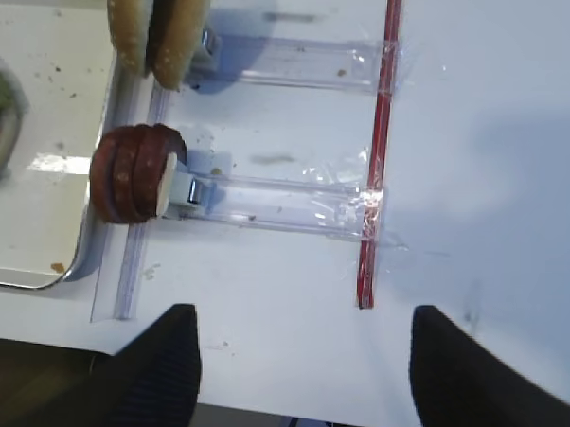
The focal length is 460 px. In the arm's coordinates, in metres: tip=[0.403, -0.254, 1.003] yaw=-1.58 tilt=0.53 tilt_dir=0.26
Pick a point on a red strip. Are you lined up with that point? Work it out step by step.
Red strip: at (369, 246)
Spot straight below the gripper: (346, 299)
Gap right in the picture ≈ 0.017 m
Gap up in the picture ≈ 0.036 m
Picture right, in the arm's axes = (cos(yaw), sin(yaw)) = (cos(-1.58), sin(-1.58)) = (-0.009, -1.000)
Picture up, in the arm's axes = (-sin(yaw), cos(yaw)) = (1.000, -0.009)
Move = gap right × picture right + gap up × picture up = 0.017 × (-0.009, -1.000) + 0.036 × (1.000, -0.009) = (0.036, -0.017) m
Target = tip + move = (0.403, -0.254) + (0.036, -0.017) = (0.439, -0.271) m
Length of the move = √(0.036² + (-0.017)²) = 0.040 m
Lined up (within 0.02 m)? 0.040 ≥ 0.02, so no
